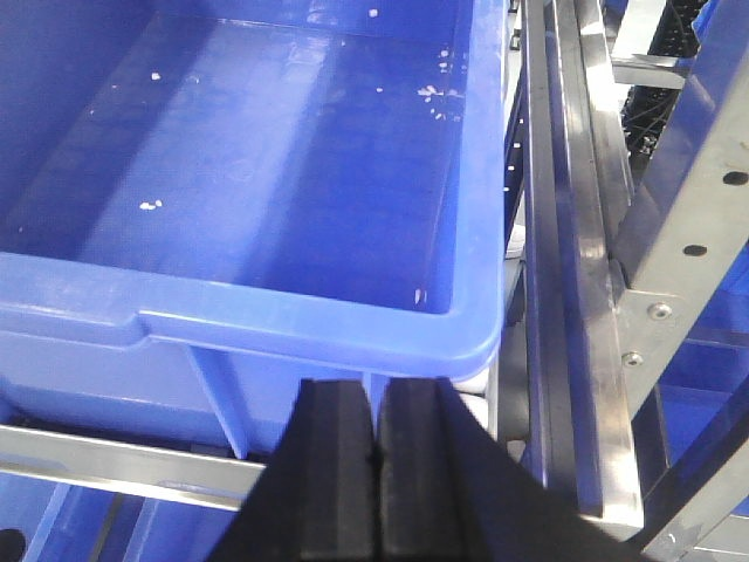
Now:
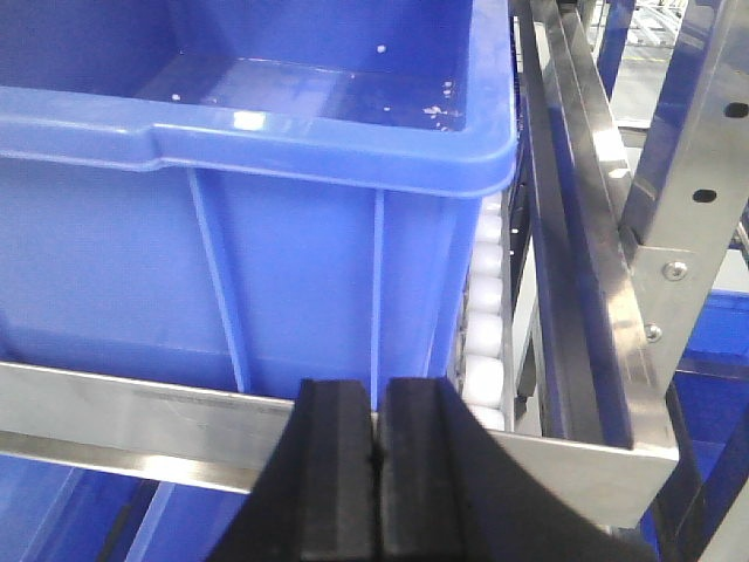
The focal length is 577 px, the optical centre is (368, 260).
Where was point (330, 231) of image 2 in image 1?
[320, 366]
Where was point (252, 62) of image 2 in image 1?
[234, 25]
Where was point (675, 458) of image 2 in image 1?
[641, 522]
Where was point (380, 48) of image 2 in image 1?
[372, 12]
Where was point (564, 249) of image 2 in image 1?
[555, 262]
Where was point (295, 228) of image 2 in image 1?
[285, 362]
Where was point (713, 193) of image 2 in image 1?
[703, 249]
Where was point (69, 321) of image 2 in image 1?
[70, 403]
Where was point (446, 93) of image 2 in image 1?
[442, 66]
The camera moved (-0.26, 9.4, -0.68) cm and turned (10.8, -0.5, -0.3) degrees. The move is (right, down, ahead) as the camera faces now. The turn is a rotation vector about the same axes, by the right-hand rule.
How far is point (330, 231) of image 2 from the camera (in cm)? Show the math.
Match in image 1: (320, 366)
Lens distortion: small
With the camera's turn undone = (320, 366) rotated by (-10.8, 0.5, 0.3) degrees = (322, 484)
Parallax in y = 484 - 231 = 253 px
Pixels from centre = 484 - 260 = 224 px
Depth = (focal length * move down - pixels from centre * move ahead) / parallax = (577 * 9.4 - 224 * (-0.68)) / 253 = (5423.8 - (-152.32)) / 253 = 5576.12 / 253 = 22.0 cm
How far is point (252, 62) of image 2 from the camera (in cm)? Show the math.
Match in image 1: (234, 25)
Lens distortion: small
With the camera's turn undone = (234, 25) rotated by (-10.8, 0.5, 0.3) degrees = (247, 144)
Parallax in y = 144 - 62 = 82 px
Pixels from centre = 144 - 260 = -116 px
Depth = (focal length * move down - pixels from centre * move ahead) / parallax = (577 * 9.4 - (-116) * (-0.68)) / 82 = (5423.8 - 78.88) / 82 = 5344.92 / 82 = 65.2 cm
